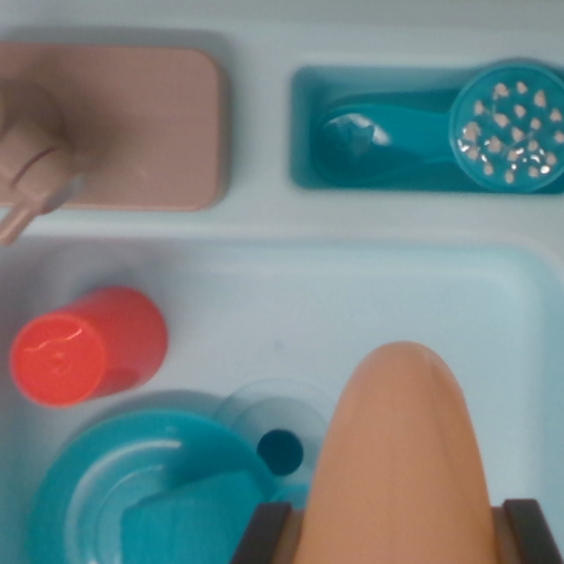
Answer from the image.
Operator: the red cup seen at (98, 346) broader than 2 cm
Robot: Yep
Operator: Camera-to-red cup seen at (98, 346) range?
Robot: 30.7 cm
